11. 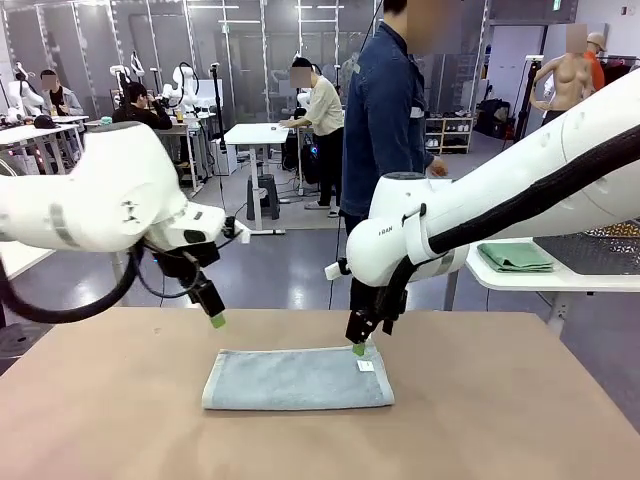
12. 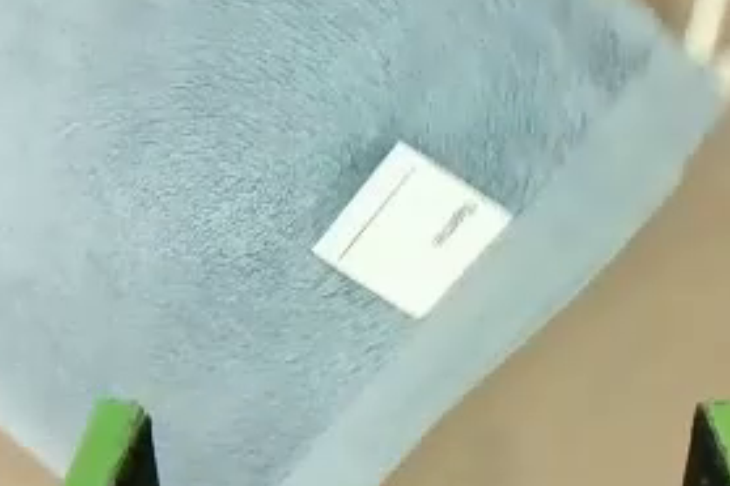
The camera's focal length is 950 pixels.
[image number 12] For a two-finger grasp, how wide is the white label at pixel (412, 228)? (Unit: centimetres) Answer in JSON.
{"result_cm": 3.0}
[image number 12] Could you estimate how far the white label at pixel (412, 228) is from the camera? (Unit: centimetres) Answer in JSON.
{"result_cm": 21.1}
